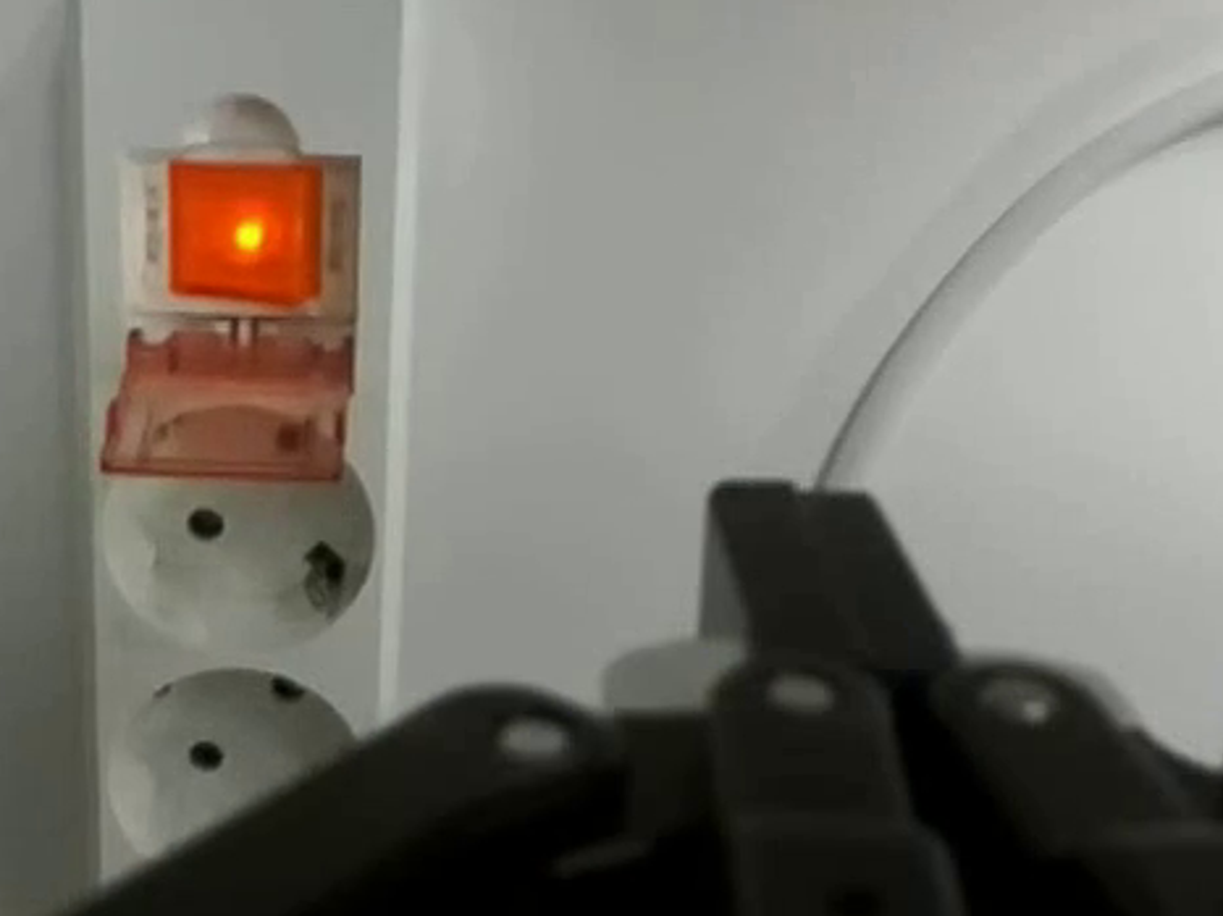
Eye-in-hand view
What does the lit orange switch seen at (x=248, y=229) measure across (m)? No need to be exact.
0.02 meters
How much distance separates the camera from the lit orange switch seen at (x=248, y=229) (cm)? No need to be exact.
28 centimeters
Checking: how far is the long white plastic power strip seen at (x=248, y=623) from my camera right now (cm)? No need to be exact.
30 centimeters
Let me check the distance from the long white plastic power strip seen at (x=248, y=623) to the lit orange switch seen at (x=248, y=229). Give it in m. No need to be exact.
0.06 meters
